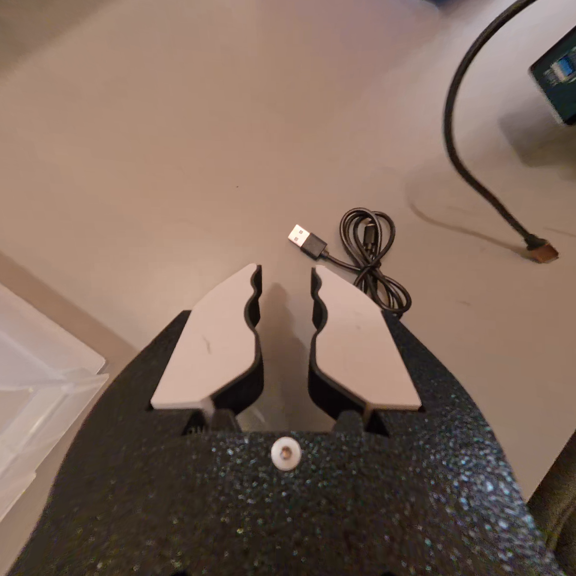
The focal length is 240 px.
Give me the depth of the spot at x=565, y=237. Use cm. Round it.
20 cm

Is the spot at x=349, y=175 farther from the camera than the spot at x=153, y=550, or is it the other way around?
The spot at x=349, y=175

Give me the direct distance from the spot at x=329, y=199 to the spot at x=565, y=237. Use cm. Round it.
20 cm

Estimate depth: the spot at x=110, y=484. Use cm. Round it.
5 cm

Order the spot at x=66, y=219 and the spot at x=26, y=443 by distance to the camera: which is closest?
The spot at x=26, y=443

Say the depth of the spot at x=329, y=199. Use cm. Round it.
19 cm

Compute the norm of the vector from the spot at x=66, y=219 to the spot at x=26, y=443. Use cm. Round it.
15 cm

